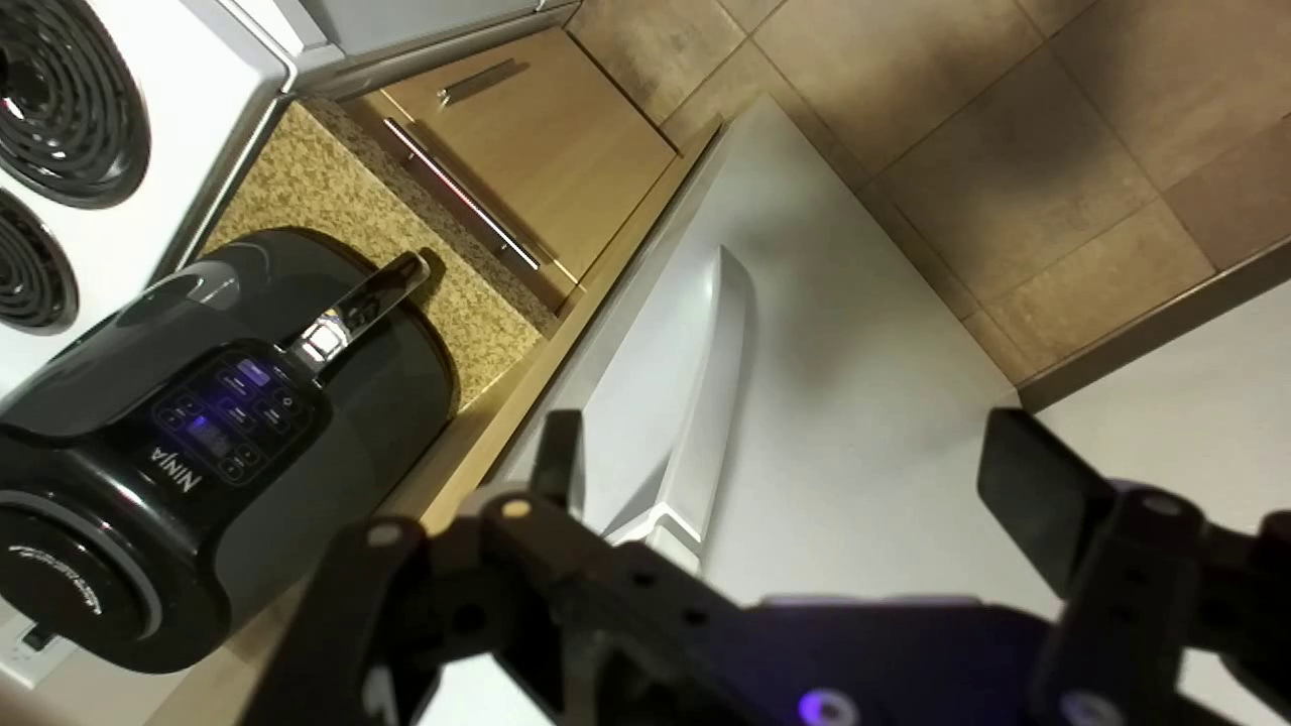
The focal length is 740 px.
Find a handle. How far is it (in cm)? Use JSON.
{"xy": [419, 152], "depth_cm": 76.0}
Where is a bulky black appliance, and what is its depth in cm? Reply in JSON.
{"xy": [217, 432], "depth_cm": 51.3}
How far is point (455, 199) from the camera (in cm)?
77.6
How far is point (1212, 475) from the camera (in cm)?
100.4
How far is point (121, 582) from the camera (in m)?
0.487
